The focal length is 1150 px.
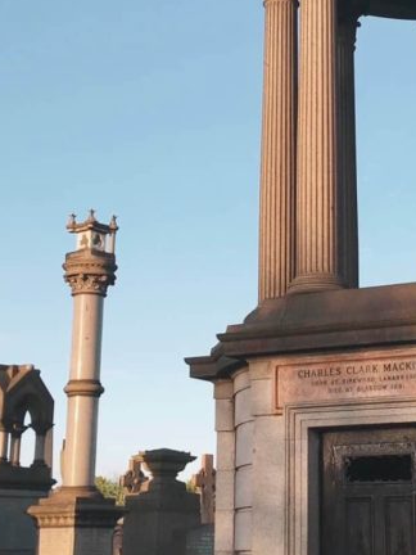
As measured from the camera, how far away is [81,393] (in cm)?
2549

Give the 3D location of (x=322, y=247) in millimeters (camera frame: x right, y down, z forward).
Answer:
(1325, -348, 13185)

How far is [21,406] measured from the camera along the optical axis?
27.5m

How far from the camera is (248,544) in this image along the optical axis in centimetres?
1299

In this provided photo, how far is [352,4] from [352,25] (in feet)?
1.33

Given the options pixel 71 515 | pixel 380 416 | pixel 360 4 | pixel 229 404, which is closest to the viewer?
pixel 380 416

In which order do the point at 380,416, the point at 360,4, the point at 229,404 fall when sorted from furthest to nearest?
the point at 360,4 → the point at 229,404 → the point at 380,416

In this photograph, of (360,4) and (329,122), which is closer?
(329,122)

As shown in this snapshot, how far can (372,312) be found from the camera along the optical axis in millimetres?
12021

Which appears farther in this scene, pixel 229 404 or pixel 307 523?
pixel 229 404

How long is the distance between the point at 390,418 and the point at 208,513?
117 feet

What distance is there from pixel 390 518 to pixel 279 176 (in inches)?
189

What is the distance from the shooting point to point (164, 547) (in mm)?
26534

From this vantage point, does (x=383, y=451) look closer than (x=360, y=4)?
Yes

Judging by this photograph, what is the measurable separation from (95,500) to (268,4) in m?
12.8

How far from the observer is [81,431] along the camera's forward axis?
2522 cm

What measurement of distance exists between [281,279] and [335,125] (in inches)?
82.3

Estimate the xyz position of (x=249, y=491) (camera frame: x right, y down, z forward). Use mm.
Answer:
(479, 2388, 13084)

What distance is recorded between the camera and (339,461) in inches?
484

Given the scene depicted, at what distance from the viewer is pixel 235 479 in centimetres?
1377

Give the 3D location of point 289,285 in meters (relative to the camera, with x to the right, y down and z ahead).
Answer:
(0.99, 0.10, 13.96)

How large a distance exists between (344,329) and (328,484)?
66.9 inches

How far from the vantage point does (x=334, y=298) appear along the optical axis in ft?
41.0
